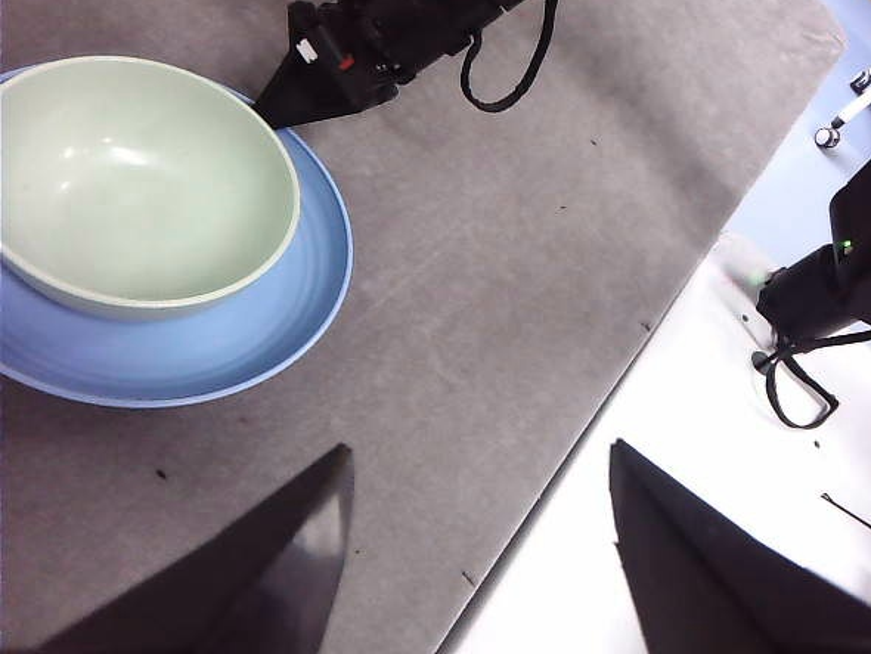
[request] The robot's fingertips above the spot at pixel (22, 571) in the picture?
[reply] yes
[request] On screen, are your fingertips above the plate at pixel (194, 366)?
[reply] no
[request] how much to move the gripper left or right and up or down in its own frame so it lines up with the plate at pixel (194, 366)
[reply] 13.2 centimetres to the left; 6.4 centimetres down
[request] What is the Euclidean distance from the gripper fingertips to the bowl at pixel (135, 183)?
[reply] 28.5 centimetres
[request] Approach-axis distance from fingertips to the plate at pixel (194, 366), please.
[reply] 17.1 centimetres
